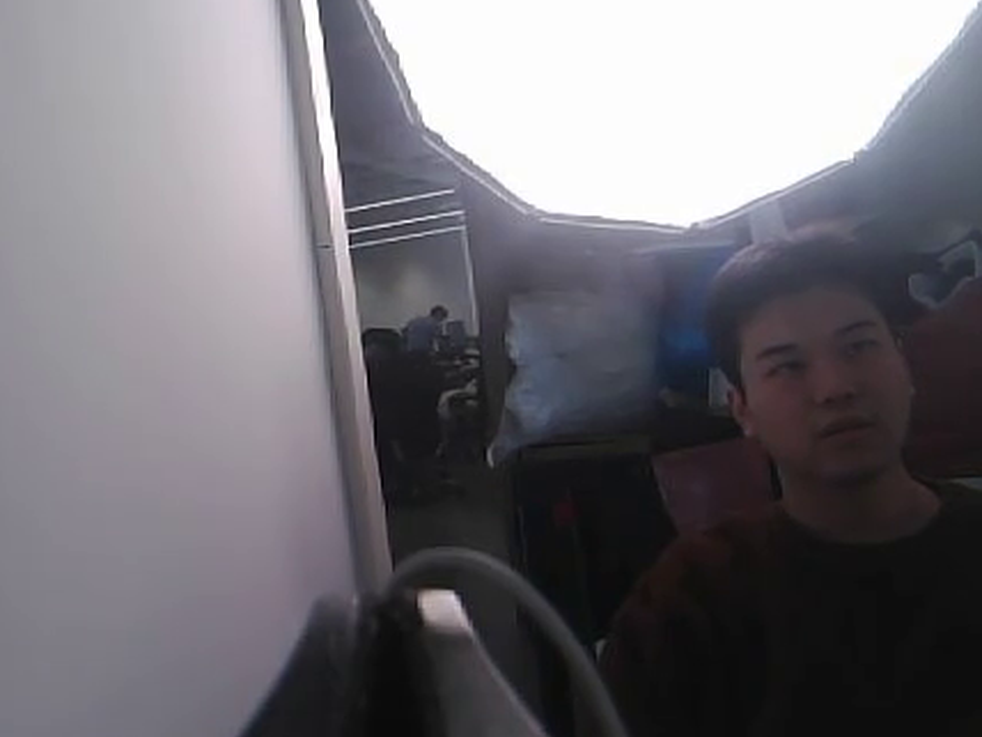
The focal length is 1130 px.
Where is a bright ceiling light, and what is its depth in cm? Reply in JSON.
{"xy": [652, 47], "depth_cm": 159.8}
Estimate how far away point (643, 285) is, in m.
4.04
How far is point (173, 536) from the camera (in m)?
1.01
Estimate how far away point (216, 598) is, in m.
1.07
